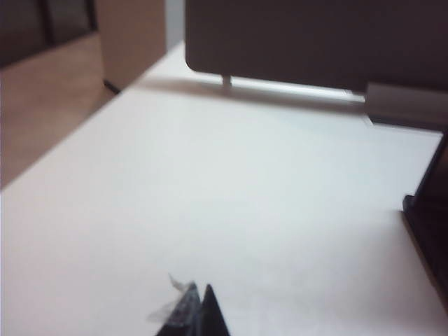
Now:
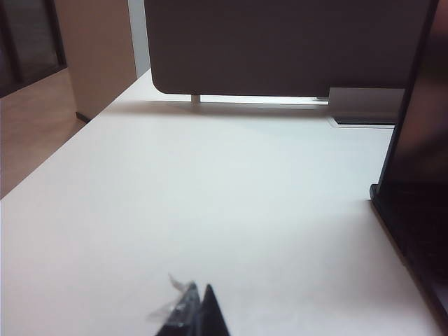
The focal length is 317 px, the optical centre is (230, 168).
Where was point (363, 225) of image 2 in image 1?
[393, 237]
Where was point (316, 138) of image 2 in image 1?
[348, 137]
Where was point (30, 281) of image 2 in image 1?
[55, 255]
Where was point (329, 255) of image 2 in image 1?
[355, 266]
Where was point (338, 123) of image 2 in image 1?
[374, 123]
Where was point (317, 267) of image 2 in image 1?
[341, 276]
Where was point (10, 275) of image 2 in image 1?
[36, 247]
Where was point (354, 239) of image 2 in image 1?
[382, 251]
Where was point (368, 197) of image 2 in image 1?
[400, 208]
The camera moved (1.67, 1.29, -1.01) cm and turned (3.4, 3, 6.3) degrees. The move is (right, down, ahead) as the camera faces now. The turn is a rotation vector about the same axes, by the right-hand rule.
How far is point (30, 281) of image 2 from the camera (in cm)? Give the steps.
In image 1: (55, 255)
Lens distortion: small
Corrected for the turn = (55, 255) rotated by (-3.4, -3, -6.3) degrees = (41, 299)
Parallax in y = 299 - 281 = 18 px
Pixels from centre = 299 - 168 = 131 px
Depth = (focal length * move down - pixels from centre * move ahead) / parallax = (317 * 1.29 - 131 * (-1.01)) / 18 = (408.93 - (-132.31)) / 18 = 541.24 / 18 = 30.1 cm
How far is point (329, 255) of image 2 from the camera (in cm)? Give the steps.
In image 1: (355, 266)
Lens distortion: small
Corrected for the turn = (355, 266) rotated by (-3.4, -3, -6.3) degrees = (349, 271)
Parallax in x = 349 - 329 = 20 px
Pixels from centre = 349 - 230 = 119 px
Depth = (focal length * move right - pixels from centre * move ahead) / parallax = (317 * 1.67 - 119 * (-1.01)) / 20 = (529.39 - (-120.19)) / 20 = 649.58 / 20 = 32.5 cm
